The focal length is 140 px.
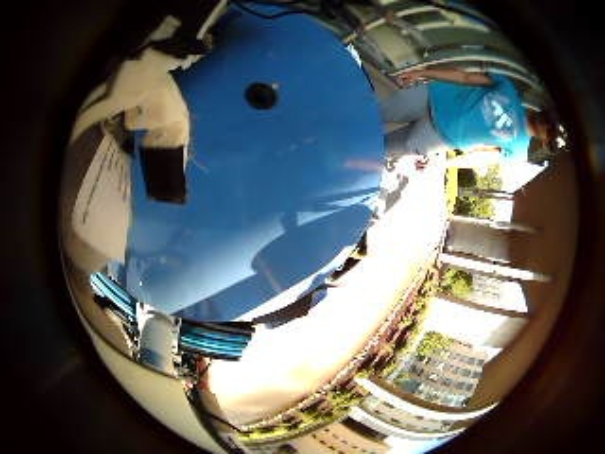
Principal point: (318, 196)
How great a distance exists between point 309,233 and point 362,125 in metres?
0.417

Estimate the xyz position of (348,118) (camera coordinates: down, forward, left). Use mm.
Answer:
(-299, 408, -107)

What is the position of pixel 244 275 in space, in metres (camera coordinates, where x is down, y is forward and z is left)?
(0.145, 0.279, 0.158)

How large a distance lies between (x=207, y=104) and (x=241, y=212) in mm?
231

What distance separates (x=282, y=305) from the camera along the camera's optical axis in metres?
0.345

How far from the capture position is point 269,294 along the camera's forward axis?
1.047 ft

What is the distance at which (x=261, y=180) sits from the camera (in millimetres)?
282

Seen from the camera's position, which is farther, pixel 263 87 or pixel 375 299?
pixel 375 299

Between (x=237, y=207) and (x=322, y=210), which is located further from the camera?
(x=322, y=210)

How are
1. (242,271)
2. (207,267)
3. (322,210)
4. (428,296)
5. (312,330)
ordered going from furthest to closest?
(428,296), (312,330), (322,210), (242,271), (207,267)

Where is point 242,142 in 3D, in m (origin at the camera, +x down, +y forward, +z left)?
(-0.133, 0.247, 0.145)

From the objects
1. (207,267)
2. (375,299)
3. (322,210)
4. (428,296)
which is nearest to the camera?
(207,267)

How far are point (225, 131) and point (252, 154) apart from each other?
0.233 feet

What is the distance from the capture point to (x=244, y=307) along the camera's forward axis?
0.922 ft

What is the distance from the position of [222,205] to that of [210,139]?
0.129 m

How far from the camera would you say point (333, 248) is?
43.3 cm

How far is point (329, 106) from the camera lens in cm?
35.9

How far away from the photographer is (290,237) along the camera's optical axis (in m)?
0.338

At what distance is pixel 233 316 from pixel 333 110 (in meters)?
0.623

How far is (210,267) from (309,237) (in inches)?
9.57

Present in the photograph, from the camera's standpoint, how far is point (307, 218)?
1.187 feet

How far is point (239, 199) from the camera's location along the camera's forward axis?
259 millimetres

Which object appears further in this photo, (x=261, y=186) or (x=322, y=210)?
(x=322, y=210)
